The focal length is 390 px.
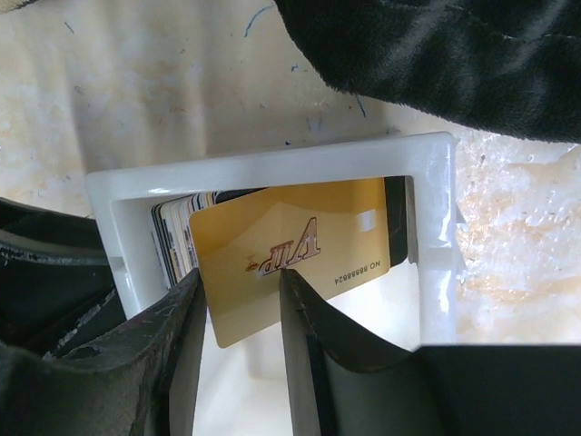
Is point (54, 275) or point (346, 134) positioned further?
point (346, 134)

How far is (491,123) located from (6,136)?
266 mm

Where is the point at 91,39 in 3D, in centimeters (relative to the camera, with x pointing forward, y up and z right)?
(19.7, 9.4, -10.5)

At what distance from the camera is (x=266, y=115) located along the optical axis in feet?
0.629

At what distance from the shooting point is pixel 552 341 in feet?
0.659

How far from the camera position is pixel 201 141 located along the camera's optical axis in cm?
20.3

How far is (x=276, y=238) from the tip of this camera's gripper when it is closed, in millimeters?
18

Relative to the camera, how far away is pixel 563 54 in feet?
0.488

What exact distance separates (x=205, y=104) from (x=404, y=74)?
9.6 cm

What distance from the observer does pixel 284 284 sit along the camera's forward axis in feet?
0.423

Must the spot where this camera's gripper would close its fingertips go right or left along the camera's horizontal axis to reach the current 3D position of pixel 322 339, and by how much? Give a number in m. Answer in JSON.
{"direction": "right", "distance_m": 0.024}

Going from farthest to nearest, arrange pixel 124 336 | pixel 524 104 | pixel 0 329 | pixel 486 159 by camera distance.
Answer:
1. pixel 486 159
2. pixel 524 104
3. pixel 0 329
4. pixel 124 336

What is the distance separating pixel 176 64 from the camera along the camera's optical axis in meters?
0.192

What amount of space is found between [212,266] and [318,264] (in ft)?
0.163

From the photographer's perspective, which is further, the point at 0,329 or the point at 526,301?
the point at 526,301

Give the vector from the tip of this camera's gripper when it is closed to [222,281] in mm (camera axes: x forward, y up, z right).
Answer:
(-9, -1, -7)

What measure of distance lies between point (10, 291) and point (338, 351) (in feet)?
0.386

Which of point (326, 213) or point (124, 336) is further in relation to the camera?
point (326, 213)

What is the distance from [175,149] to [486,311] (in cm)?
17.9

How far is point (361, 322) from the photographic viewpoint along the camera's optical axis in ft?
0.720

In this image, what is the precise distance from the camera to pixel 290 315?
0.109 meters

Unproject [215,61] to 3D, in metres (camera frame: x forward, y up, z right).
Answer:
(0.188, 0.076, -0.037)

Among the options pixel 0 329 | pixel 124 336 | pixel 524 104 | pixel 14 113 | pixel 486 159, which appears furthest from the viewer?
pixel 14 113

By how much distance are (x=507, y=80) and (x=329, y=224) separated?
86mm

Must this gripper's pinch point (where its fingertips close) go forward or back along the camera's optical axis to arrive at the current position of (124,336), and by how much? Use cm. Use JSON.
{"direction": "back", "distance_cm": 6.8}

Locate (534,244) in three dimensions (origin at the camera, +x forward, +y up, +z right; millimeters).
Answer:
(186, -12, 109)

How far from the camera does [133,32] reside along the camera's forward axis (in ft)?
0.626
